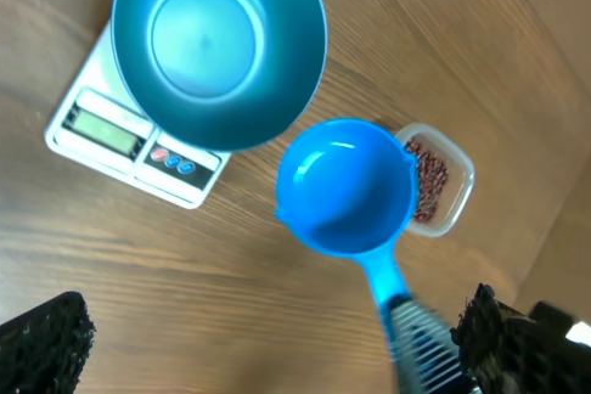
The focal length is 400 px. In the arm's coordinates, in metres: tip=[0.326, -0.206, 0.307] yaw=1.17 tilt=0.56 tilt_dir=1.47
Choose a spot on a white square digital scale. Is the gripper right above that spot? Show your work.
White square digital scale: at (103, 134)
Spot straight below the gripper: (106, 125)
Error right in the picture: about -0.002 m
Error up in the picture: about -0.007 m
Picture right, in the arm's axes = (cos(yaw), sin(yaw)) = (cos(1.17), sin(1.17)) = (0.390, 0.921)
Picture up, in the arm's axes = (-sin(yaw), cos(yaw)) = (-0.921, 0.390)
Move = error right * picture right + error up * picture up = -0.002 * (0.390, 0.921) + (-0.007) * (-0.921, 0.390) = (0.006, -0.005) m
New position = tip + move = (0.326, -0.206) + (0.006, -0.005) = (0.332, -0.211) m
Distance to move = sqrt(0.006^2 + (-0.005)^2) = 0.008 m
Lined up (within 0.02 m)? 0.008 < 0.02, so yes
